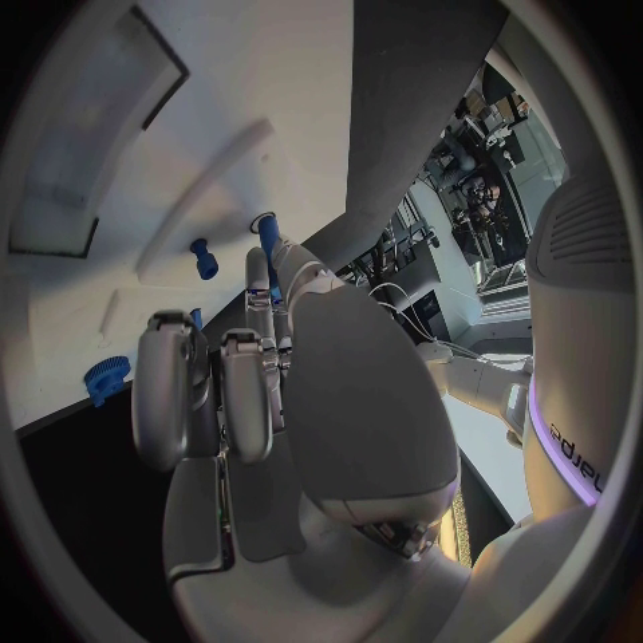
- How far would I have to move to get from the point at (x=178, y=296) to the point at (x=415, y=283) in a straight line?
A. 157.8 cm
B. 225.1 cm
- A
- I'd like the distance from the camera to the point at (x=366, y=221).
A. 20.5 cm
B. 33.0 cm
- B
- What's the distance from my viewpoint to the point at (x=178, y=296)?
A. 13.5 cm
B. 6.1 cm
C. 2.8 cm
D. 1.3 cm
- A
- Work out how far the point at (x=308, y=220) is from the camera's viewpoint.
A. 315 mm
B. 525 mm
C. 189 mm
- C
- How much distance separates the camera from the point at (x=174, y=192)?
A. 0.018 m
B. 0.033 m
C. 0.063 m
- C
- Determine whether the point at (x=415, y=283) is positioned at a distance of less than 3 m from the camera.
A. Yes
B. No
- A
